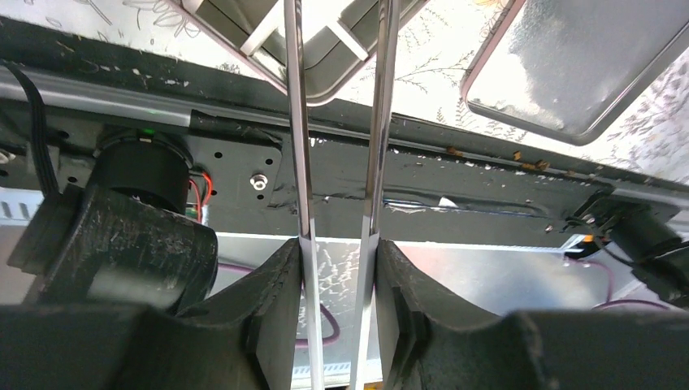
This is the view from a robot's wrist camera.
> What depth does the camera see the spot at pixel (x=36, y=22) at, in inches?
7.8 inches.
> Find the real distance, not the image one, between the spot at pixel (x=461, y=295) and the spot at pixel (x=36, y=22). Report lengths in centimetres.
57.9 centimetres.
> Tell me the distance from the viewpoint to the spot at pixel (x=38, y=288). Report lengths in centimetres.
14.3 centimetres.
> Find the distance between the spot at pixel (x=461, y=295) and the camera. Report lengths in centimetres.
56.6 centimetres.
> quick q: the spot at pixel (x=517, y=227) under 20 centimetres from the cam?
No.
